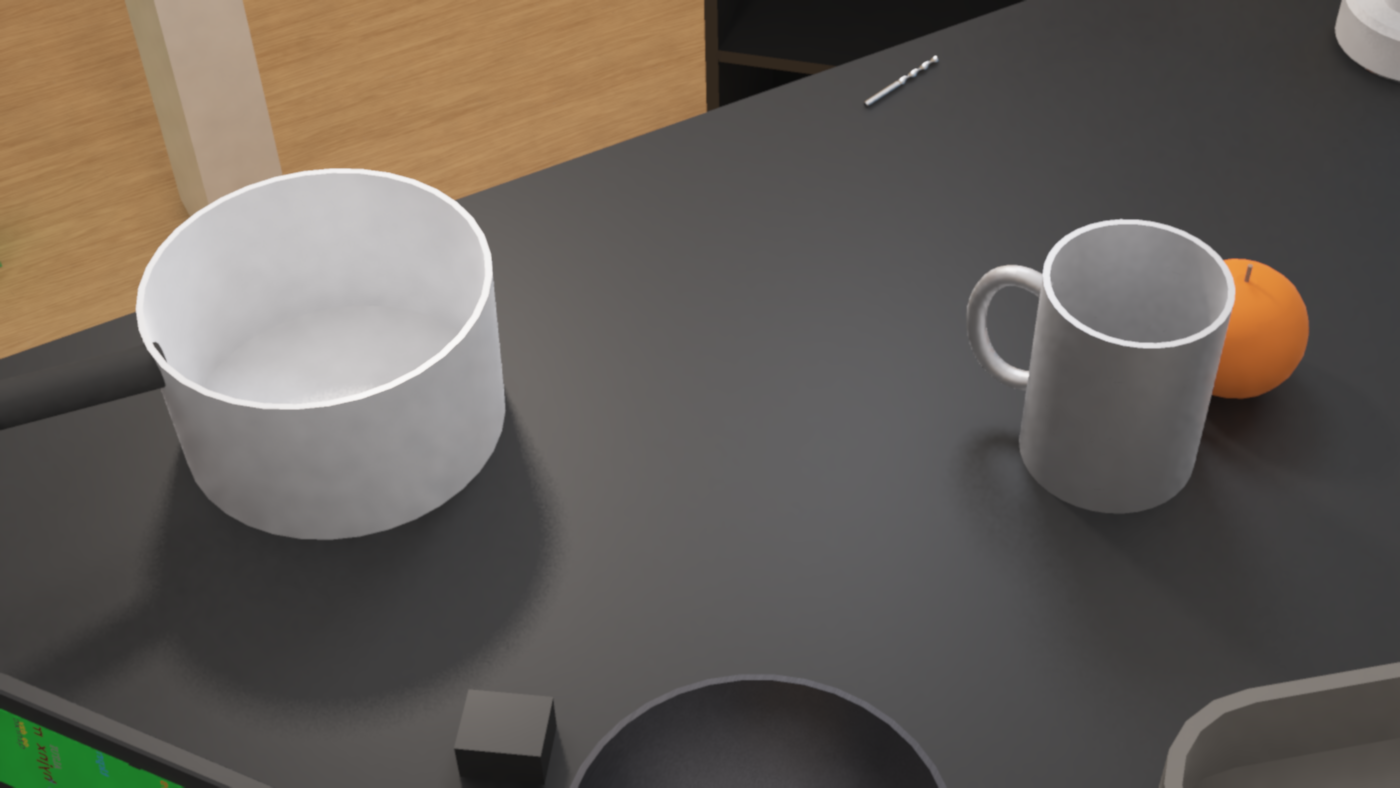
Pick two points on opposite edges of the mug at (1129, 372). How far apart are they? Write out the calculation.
Physical size: about 13.8 cm
Edges: (1066, 236), (1182, 487)
Size in pixels = sqrt((1182 - 1066)^2 + (487 - 236)^2) = 277 px
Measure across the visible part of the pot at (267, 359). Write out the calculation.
Physical size: about 18.2 cm
Edges: (213, 502), (341, 169)
Size in pixels = sqrt((341 - 213)^2 + (502 - 169)^2) = 357 px
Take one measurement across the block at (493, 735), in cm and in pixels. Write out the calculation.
Physical size: about 4.1 cm
Edges: (458, 732), (553, 741)
Size in pixels = sqrt((553 - 458)^2 + (741 - 732)^2) = 95 px
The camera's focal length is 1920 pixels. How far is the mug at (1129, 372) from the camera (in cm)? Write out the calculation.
Depth = focal length * physical size / size in pixels = 1920 * 13.8 / 277 = 95.7 cm
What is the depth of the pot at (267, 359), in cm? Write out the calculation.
Depth = focal length * physical size / size in pixels = 1920 * 18.2 / 357 = 97.9 cm
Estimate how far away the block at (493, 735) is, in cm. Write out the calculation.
Depth = focal length * physical size / size in pixels = 1920 * 4.1 / 95 = 82.9 cm
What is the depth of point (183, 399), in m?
0.892
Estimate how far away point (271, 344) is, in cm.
102.6
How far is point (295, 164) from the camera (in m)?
2.633
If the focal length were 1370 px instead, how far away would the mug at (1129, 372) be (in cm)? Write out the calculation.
Depth = focal length * physical size / size in pixels = 1370 * 13.8 / 277 = 68.3 cm
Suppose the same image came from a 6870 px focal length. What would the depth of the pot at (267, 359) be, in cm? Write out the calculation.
Depth = focal length * physical size / size in pixels = 6870 * 18.2 / 357 = 350.2 cm
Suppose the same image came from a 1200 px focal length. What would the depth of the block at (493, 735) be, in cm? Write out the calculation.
Depth = focal length * physical size / size in pixels = 1200 * 4.1 / 95 = 51.8 cm
